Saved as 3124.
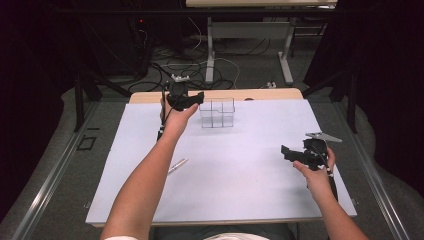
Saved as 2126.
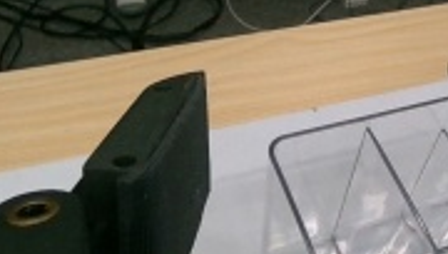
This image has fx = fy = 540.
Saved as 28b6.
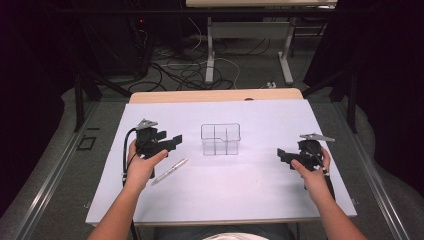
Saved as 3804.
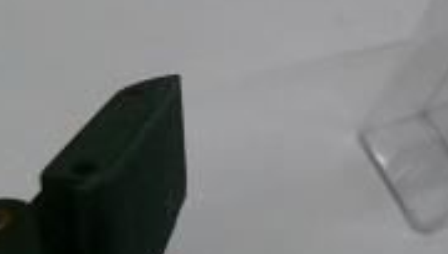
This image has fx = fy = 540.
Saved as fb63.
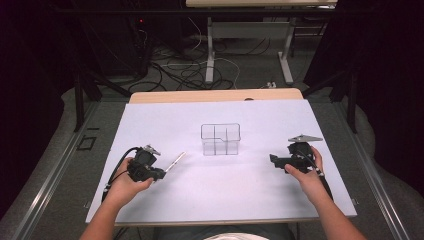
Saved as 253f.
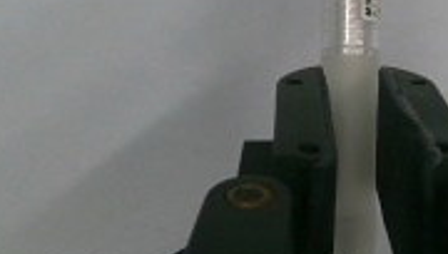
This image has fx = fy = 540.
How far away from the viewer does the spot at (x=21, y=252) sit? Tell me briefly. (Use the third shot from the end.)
Approximately 2.7 inches.

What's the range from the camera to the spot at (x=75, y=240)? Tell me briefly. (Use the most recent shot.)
5.7 inches.

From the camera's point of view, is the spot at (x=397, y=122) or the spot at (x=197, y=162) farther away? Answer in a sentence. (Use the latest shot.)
It would be the spot at (x=197, y=162).

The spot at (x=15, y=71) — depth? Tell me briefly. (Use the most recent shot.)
Approximately 5.9 inches.

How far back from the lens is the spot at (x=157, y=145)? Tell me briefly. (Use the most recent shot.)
About 5.7 inches.

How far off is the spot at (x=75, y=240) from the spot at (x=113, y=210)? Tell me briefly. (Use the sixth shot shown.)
Somewhere around 0.5 inches.

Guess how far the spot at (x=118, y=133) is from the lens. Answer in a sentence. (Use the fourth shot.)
The spot at (x=118, y=133) sits about 3.4 inches away.

